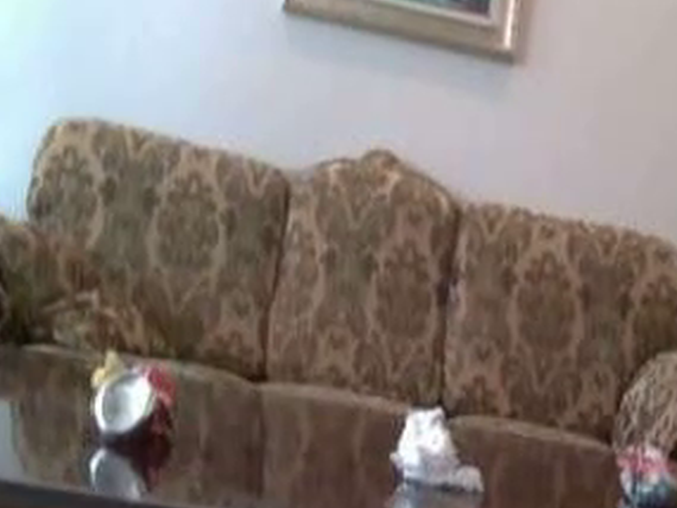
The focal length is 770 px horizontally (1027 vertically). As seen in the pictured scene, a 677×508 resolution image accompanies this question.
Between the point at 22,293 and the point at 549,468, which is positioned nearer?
the point at 549,468

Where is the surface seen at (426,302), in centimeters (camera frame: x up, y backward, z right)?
(-11.3, -242.8, 28.3)

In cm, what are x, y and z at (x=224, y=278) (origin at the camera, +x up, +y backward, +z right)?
(-6.3, -248.0, -32.9)

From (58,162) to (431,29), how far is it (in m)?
1.236

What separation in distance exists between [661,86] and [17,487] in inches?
100.41

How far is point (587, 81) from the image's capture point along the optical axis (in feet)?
8.917

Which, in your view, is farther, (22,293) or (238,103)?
(238,103)

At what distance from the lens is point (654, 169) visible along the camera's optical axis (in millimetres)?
2669

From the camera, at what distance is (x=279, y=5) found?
285.9cm

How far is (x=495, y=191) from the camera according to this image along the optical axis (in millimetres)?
2736

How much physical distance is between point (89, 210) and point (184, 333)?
0.405 m

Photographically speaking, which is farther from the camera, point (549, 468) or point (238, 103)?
point (238, 103)

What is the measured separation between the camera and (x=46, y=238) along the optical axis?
7.181 ft

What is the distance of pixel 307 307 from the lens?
2451 mm

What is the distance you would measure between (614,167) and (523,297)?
0.621m

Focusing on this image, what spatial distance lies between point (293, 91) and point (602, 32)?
1.100 metres

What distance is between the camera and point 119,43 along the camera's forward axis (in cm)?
291.2

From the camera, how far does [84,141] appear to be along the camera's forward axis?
2.597 meters

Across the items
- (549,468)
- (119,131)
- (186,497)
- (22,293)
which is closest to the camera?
(186,497)

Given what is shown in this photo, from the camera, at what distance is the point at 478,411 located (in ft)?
7.593

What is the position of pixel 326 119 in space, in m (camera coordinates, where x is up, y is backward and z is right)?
(0.345, -2.821, -0.021)

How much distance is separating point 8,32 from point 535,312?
75.47 inches

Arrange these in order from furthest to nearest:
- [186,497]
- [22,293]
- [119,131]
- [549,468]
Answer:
[119,131], [22,293], [549,468], [186,497]
